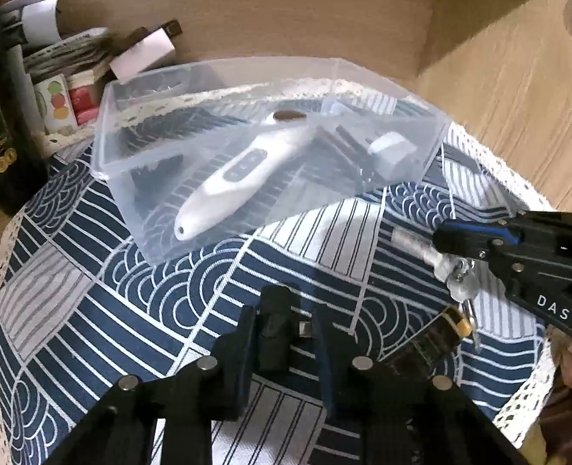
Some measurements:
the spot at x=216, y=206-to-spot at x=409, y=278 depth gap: 2.2 cm
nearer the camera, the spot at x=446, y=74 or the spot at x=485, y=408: the spot at x=485, y=408
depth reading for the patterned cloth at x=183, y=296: 13.1 cm
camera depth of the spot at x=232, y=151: 11.3 cm
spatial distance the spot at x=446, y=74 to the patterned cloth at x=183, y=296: 50.4 cm
